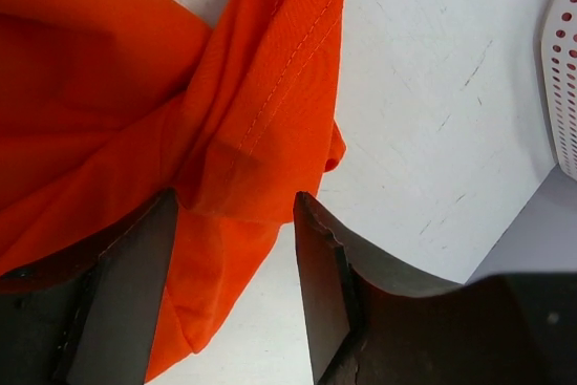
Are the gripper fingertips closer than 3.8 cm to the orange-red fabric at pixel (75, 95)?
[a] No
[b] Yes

a

